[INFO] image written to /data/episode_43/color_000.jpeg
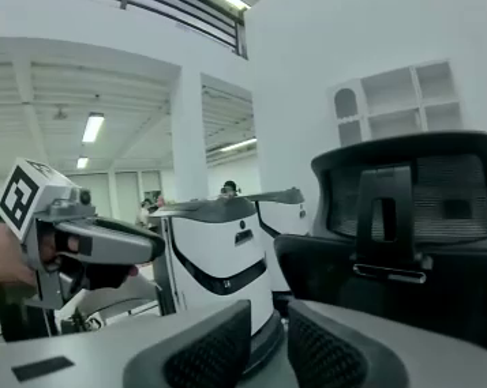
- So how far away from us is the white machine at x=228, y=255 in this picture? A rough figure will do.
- Around 1.1 m.
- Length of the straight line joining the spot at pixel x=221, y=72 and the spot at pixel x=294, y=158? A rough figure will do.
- Around 1.3 m.
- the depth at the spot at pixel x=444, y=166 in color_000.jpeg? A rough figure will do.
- Around 0.2 m.
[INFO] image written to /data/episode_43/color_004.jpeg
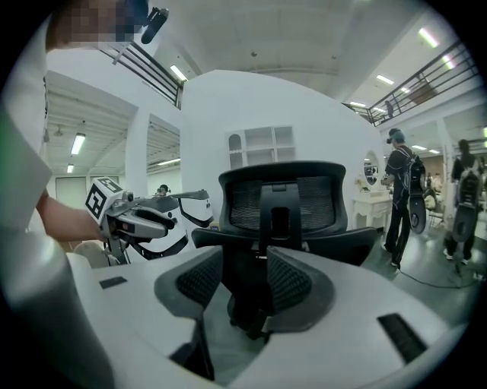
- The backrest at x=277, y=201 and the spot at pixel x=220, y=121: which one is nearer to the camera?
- The backrest at x=277, y=201.
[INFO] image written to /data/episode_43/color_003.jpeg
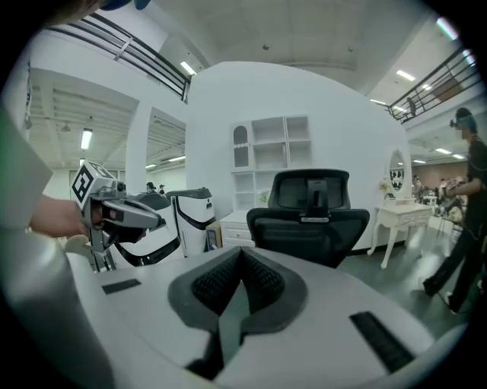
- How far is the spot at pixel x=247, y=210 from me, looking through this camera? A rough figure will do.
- Around 1.5 m.
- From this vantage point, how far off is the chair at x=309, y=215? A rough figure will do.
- Around 0.3 m.
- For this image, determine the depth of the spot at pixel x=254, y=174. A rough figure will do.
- Around 1.4 m.
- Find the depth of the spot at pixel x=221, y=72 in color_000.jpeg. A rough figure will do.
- Around 2.1 m.
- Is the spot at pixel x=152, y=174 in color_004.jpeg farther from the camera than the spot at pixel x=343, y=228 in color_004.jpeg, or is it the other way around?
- The spot at pixel x=152, y=174 in color_004.jpeg.
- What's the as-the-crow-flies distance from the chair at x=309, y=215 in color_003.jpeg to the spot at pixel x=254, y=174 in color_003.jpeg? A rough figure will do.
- Around 1.1 m.
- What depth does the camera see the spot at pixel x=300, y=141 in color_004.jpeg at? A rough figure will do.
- Around 1.5 m.
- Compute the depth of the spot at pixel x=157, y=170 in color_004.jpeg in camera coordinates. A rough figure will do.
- Around 4.6 m.
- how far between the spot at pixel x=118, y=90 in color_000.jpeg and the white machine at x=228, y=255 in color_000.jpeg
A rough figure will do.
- Around 2.6 m.
